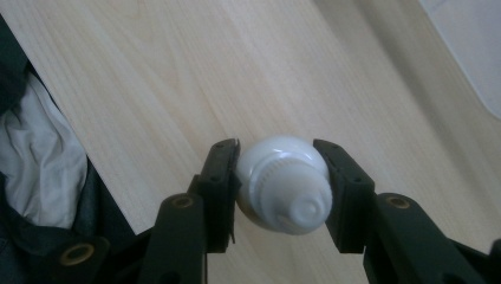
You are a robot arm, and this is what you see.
How wide do my fingers need to spread to hold the small white round bottle (mm)? Just the number.
28
